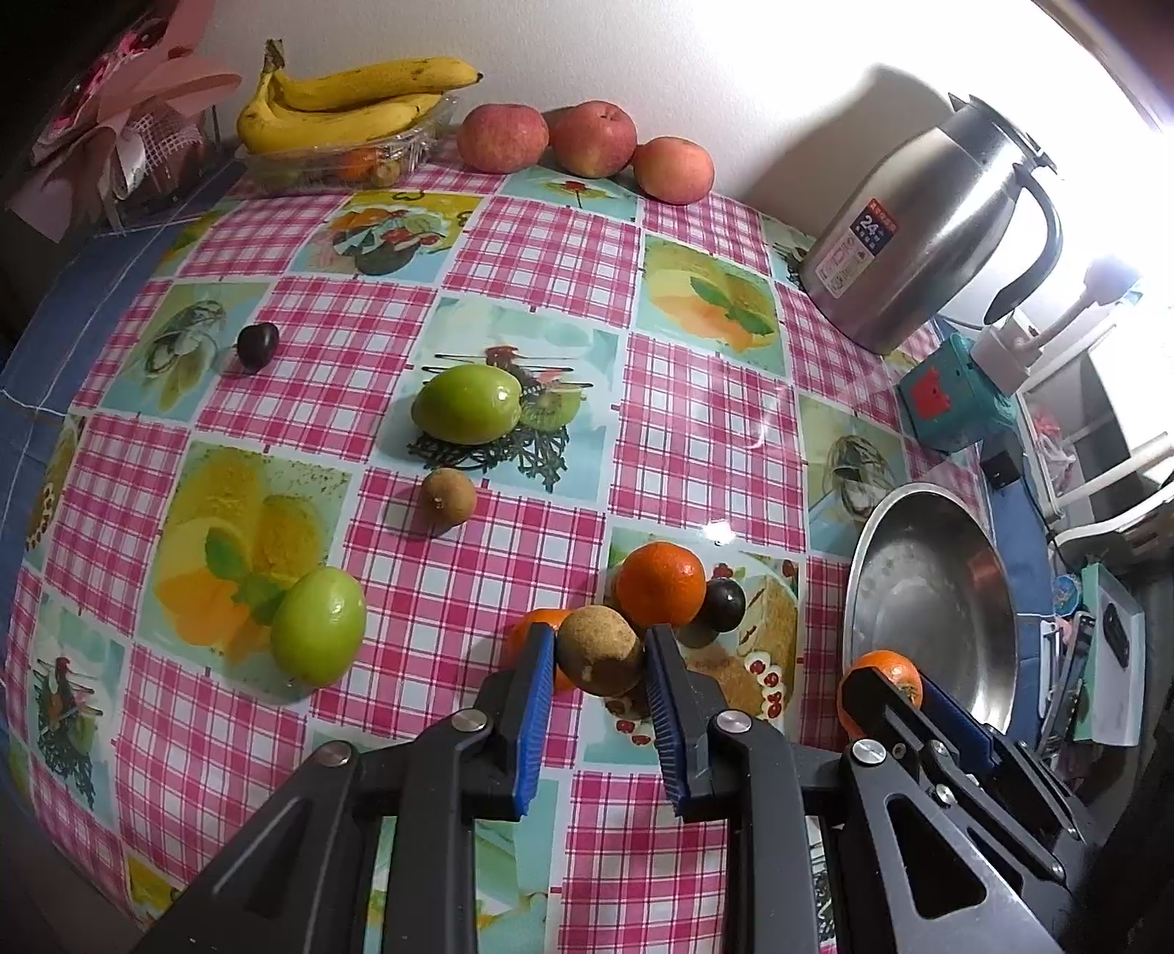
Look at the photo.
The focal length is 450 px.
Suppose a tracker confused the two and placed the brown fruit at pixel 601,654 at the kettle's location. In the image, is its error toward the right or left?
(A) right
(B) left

A

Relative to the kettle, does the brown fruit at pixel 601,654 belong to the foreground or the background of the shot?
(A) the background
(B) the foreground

B

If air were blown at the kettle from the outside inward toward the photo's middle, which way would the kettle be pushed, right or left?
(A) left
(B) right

A

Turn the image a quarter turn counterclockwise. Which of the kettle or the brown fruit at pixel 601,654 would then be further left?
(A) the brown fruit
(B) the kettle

B

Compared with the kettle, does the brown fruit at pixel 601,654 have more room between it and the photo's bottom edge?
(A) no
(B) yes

A

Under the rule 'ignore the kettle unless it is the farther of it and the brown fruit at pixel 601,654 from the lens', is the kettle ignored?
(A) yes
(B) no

B

